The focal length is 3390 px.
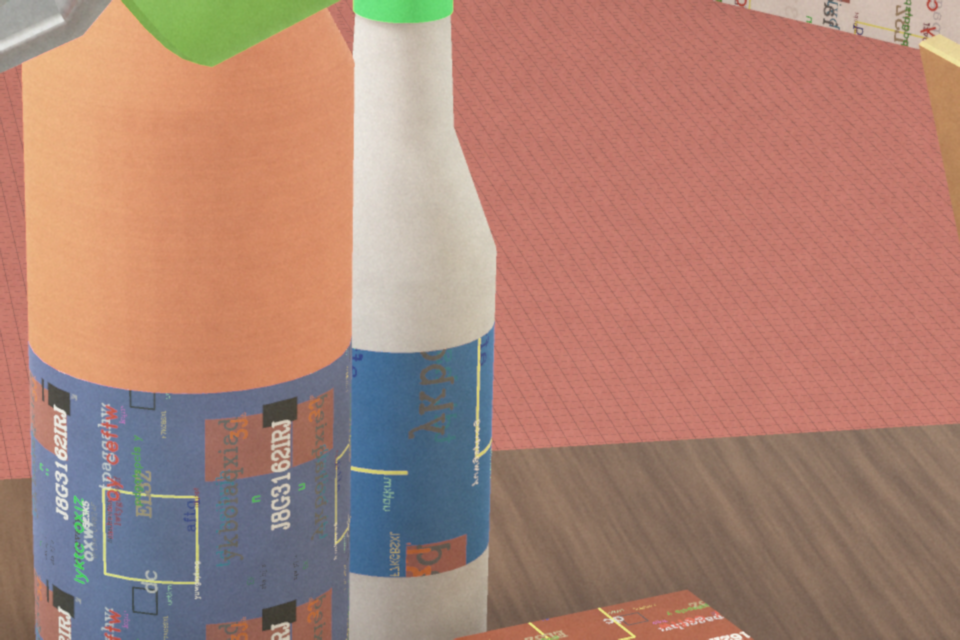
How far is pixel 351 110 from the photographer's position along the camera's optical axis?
2.943 feet

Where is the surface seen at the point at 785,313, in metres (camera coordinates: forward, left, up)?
(3.245, -0.292, 0.006)

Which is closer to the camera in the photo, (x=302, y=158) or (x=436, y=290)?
(x=302, y=158)

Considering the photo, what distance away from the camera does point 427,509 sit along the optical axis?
104.7 centimetres

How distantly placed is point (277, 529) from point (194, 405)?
45 millimetres

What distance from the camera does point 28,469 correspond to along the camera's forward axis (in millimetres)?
2850

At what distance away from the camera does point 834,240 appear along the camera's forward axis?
344.8cm

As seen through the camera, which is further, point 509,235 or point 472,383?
point 509,235

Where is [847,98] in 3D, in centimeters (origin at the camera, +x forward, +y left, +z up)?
(391.8, -42.5, 25.6)

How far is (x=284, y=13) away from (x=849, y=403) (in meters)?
2.611

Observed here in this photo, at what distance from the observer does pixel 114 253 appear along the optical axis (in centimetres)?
87.5

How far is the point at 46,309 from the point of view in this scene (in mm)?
897

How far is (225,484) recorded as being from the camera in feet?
2.940

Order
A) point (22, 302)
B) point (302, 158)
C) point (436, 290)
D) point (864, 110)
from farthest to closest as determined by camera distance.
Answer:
point (864, 110), point (22, 302), point (436, 290), point (302, 158)

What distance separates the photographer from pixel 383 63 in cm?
101.2

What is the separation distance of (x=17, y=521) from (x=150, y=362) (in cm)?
31.7

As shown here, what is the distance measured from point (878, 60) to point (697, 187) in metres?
0.559

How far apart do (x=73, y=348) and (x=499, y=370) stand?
2.200 metres

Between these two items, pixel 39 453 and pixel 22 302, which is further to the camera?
pixel 22 302

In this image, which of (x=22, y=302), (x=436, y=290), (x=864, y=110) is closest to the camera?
(x=436, y=290)

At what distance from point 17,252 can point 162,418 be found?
2499mm

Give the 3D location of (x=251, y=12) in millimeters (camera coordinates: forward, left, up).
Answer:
(443, 30, 40)

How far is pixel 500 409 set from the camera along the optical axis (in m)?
3.000
